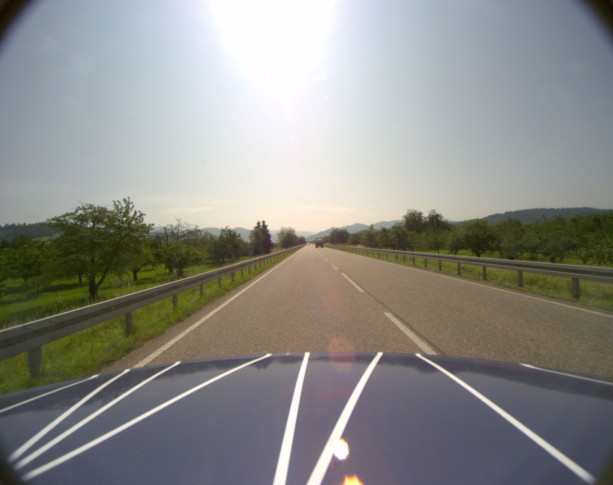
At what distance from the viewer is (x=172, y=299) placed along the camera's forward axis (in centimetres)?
503

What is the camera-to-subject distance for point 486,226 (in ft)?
101

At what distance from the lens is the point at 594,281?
4.75 metres

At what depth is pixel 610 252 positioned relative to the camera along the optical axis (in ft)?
58.9

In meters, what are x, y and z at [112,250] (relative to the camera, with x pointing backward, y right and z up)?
(-22.86, -20.71, -0.57)

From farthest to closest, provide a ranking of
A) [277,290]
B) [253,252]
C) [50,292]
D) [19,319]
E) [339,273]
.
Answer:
[253,252], [50,292], [19,319], [339,273], [277,290]

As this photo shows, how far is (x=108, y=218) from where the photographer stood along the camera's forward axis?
20.7 m

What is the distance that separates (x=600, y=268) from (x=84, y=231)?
2023 inches

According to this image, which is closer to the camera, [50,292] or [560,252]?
[560,252]

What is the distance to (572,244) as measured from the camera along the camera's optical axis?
2116 cm

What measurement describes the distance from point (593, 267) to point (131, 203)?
47765mm

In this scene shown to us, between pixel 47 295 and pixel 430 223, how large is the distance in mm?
85715

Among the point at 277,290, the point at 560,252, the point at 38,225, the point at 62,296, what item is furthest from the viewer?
the point at 62,296

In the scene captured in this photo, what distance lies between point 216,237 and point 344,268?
5265 centimetres

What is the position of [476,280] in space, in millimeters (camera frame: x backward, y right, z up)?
(-9006, 7056, -1494)

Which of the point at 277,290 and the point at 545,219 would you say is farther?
the point at 545,219

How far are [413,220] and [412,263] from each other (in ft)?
192

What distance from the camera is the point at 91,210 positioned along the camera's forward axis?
22402mm

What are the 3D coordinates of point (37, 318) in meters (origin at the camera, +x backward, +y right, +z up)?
(-16.56, -20.82, -5.63)

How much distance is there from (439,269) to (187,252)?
34423 millimetres

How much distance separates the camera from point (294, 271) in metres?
12.9

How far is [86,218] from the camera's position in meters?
21.3

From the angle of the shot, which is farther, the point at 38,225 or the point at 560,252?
the point at 560,252
